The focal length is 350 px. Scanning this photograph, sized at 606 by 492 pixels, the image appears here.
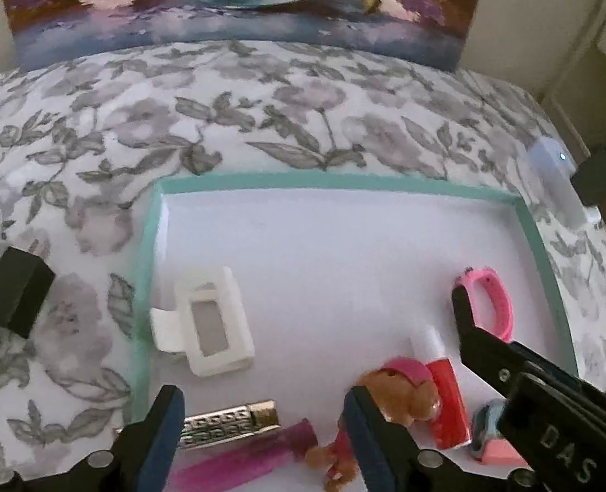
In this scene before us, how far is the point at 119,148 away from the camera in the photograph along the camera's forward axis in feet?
0.831

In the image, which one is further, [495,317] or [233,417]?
[495,317]

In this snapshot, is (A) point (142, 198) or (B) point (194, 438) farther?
(A) point (142, 198)

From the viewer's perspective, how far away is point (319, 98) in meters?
0.316

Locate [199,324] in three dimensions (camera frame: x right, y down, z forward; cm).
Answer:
(-5.2, 3.9, 16.6)

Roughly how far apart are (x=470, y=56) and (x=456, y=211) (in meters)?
0.365

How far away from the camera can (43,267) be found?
0.177 meters

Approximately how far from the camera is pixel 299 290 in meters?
0.210

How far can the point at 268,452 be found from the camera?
15.2cm

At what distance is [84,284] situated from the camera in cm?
19.3

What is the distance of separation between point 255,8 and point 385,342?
1.244ft

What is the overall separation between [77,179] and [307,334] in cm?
21.6

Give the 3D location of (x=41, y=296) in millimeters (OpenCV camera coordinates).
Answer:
(-171, 27, 178)

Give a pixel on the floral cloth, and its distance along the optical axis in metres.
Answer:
[50,154], 0.244 metres

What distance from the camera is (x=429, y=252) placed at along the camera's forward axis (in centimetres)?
24.0

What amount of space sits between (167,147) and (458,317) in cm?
25.1

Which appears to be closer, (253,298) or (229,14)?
(253,298)

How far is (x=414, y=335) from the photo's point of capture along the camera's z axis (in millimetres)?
206
